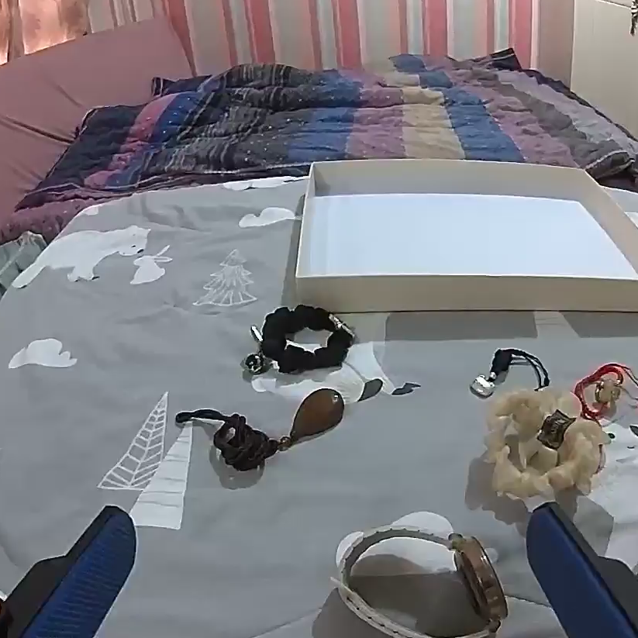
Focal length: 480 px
### A point further along the ray from the black scrunchie at (282, 325) past the cream scrunchie at (532, 471) lies on which side of the cream scrunchie at (532, 471), right or left?
right

### To move the black scrunchie at (282, 325) onto the spot of the cream scrunchie at (532, 471) by the shortest path, which way does it go in the image, right or left?
right

